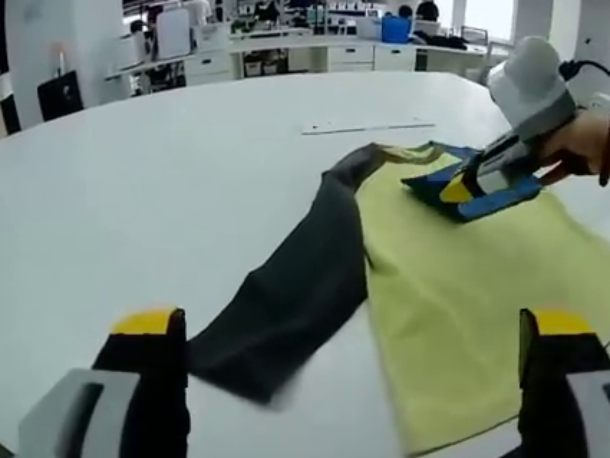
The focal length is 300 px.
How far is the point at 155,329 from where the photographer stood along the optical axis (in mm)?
89

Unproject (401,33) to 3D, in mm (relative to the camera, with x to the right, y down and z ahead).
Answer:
(809, -1710, 2175)

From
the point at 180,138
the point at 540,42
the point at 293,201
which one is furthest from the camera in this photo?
the point at 180,138

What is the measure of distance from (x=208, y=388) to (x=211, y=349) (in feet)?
0.113

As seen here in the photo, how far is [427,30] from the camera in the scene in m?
2.442

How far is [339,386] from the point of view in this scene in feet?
0.702

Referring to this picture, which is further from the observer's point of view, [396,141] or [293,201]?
[396,141]

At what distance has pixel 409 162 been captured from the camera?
1.474 ft

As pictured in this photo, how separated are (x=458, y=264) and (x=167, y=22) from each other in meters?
2.500

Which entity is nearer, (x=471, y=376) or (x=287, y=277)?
(x=471, y=376)

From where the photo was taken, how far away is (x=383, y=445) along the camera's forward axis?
17.0 centimetres

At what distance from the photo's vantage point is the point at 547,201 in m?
0.341

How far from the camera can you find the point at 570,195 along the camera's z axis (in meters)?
0.360

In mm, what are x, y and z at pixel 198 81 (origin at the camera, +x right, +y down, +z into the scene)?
(-878, -1121, 2094)

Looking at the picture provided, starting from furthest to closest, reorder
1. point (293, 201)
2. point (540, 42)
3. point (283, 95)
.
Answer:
1. point (283, 95)
2. point (293, 201)
3. point (540, 42)

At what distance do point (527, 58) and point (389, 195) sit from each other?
0.254 meters

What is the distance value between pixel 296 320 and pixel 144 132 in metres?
0.682

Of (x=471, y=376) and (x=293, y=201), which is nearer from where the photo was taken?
(x=471, y=376)

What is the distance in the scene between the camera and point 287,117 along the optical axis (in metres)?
0.667

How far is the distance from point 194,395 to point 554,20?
4669mm

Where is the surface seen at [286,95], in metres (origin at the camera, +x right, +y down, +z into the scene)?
(-0.061, -0.378, 0.812)

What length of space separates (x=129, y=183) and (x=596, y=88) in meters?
5.290

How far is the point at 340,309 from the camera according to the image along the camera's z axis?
0.264m
